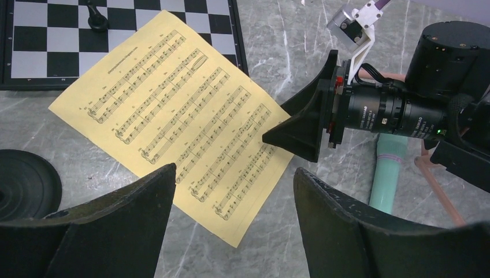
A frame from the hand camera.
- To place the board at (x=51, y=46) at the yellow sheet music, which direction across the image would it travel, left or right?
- right
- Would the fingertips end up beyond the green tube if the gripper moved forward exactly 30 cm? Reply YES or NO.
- YES
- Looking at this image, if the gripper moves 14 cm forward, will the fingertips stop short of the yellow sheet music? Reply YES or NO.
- YES
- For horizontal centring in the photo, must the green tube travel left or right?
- left
